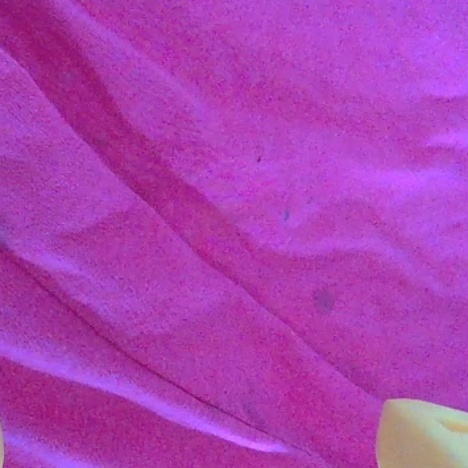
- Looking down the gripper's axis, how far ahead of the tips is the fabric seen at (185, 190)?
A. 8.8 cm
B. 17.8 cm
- A
